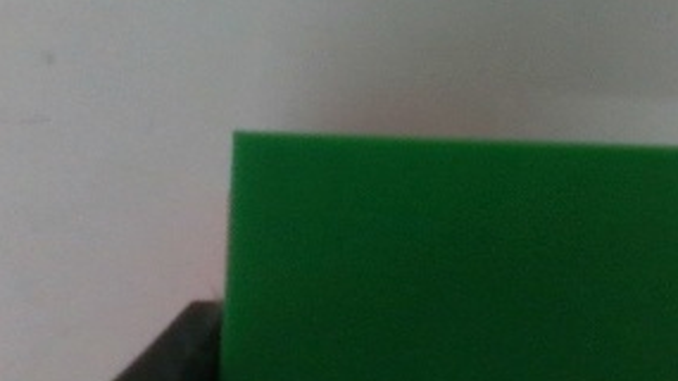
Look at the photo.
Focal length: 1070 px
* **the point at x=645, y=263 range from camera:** 11 centimeters
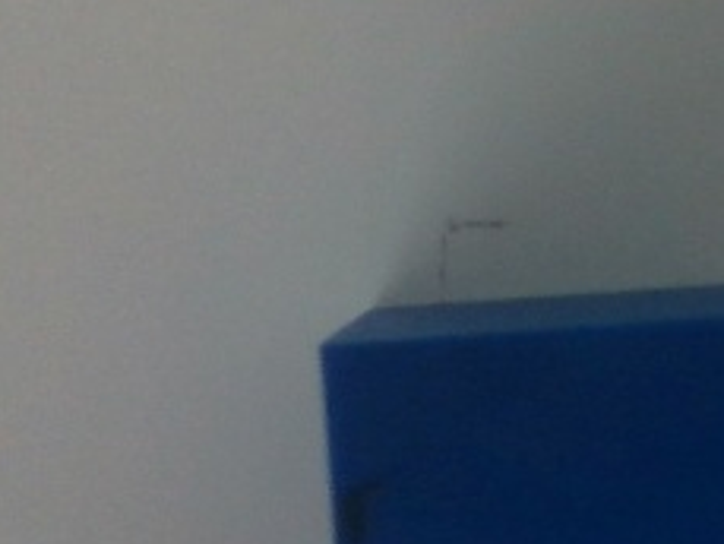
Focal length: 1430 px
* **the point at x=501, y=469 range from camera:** 14 centimeters
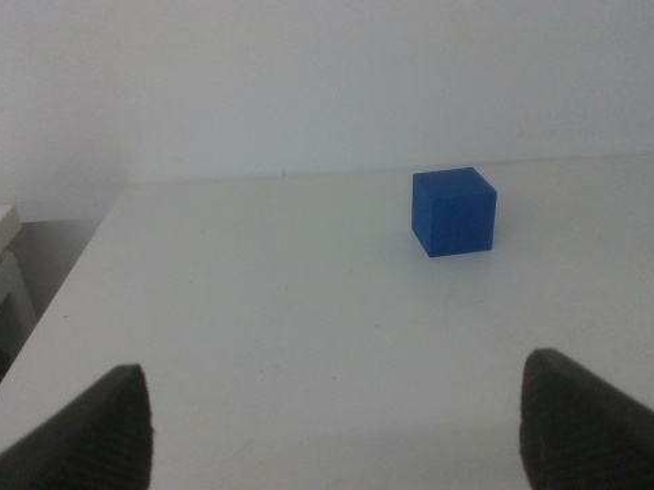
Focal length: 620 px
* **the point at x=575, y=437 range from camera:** 10 centimeters
